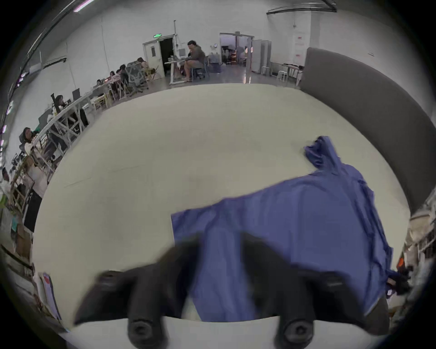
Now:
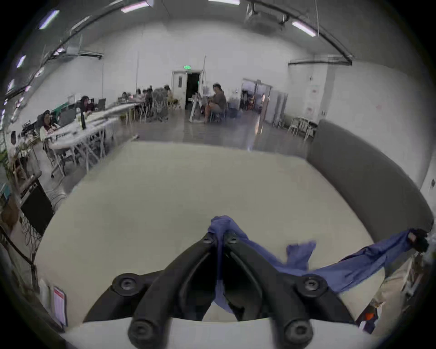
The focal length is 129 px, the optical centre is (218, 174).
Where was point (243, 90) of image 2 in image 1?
[223, 46]
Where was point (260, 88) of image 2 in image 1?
[241, 40]
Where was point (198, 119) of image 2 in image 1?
[180, 80]
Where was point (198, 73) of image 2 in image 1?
[170, 38]
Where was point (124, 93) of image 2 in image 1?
[98, 81]
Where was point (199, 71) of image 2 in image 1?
[171, 35]
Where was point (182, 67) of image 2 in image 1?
[152, 38]
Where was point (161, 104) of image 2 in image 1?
[137, 77]
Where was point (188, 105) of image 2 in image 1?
[167, 72]
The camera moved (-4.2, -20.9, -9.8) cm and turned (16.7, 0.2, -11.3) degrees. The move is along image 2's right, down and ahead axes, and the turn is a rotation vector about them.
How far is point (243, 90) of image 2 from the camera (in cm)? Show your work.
Same point in image 1: (223, 46)
Lens distortion: too large to triangulate
Depth by eye ~ 593.3 cm
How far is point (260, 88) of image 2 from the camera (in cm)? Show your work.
Same point in image 1: (241, 40)
Lens distortion: too large to triangulate
Depth by eye ~ 587.1 cm
